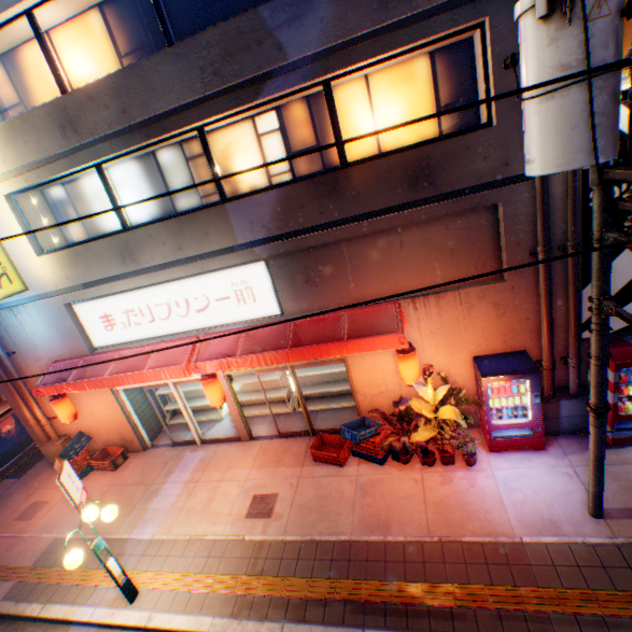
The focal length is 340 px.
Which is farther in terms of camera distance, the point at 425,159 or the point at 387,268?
the point at 387,268

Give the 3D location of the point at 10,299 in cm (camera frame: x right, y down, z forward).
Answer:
(-886, -47, 994)

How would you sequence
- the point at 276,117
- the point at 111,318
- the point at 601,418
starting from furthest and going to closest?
the point at 111,318
the point at 276,117
the point at 601,418

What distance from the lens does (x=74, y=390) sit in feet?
31.3

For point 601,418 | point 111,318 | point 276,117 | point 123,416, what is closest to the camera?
point 601,418

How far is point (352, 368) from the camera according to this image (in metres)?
8.77

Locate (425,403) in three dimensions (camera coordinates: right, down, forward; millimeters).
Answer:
(2532, 2005, 7979)

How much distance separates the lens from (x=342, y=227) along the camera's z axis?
7378 millimetres

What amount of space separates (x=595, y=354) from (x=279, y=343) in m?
5.78

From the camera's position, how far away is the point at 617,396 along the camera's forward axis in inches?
270

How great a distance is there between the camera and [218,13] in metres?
7.10

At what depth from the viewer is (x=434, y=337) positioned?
316 inches

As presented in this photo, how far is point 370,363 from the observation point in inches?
339

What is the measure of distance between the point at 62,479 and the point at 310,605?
22.1ft

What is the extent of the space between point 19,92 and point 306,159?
24.4 feet

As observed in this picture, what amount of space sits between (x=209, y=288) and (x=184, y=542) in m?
5.96

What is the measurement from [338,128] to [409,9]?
211 centimetres

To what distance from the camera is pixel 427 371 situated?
713 cm

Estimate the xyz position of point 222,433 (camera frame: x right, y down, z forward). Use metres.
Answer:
(-3.07, 3.84, 11.34)

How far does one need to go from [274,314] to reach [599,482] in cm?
714

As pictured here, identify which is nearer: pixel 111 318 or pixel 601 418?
pixel 601 418

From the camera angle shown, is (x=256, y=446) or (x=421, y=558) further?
(x=256, y=446)

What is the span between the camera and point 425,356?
27.1 feet
